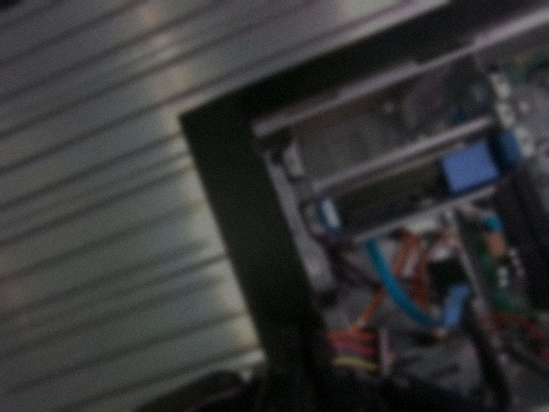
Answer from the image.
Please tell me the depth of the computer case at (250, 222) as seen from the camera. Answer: around 18.7 cm
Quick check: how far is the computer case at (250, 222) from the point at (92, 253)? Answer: around 27.5 cm
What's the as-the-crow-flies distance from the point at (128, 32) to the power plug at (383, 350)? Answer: around 40.5 cm
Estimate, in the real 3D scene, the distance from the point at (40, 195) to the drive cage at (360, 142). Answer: around 36.3 cm
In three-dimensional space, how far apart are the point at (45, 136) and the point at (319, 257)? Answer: around 36.5 cm
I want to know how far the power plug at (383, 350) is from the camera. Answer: around 17.7 cm
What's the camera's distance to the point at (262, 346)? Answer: around 18.5 cm
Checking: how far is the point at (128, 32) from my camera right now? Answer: around 37.7 cm
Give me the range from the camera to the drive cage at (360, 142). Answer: around 35.0 cm
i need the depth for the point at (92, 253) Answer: around 37.9 cm
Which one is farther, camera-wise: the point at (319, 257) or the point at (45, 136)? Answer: the point at (45, 136)
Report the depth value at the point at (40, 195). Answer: around 38.5 cm
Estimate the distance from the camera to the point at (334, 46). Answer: around 35.8 cm
